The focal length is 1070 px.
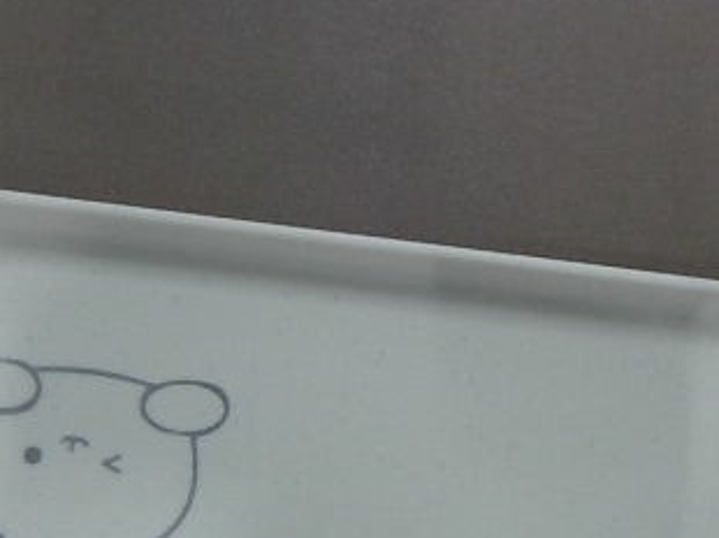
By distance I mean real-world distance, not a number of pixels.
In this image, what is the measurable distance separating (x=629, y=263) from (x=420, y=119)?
0.06m

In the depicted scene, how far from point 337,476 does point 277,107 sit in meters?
0.09

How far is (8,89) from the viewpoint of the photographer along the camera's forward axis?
25.0 centimetres

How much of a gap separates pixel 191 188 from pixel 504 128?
0.248ft

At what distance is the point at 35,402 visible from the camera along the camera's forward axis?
238 mm

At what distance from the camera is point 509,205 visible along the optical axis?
0.25m

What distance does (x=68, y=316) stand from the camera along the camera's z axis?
0.24m

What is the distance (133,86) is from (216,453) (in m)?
0.09

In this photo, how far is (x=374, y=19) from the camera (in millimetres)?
256

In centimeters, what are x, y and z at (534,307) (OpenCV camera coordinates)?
(4.0, 0.9, 24.6)

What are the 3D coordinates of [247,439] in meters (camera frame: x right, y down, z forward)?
(-0.025, 0.038, 0.240)

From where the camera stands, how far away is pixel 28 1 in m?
0.25

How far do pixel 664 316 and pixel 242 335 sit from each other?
3.82 inches

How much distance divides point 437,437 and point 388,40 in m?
0.09

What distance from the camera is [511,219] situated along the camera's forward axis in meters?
0.25

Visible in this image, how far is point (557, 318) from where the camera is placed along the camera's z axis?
246 mm

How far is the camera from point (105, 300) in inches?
9.49

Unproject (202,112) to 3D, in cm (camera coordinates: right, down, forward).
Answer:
(-3.7, -3.7, 25.1)
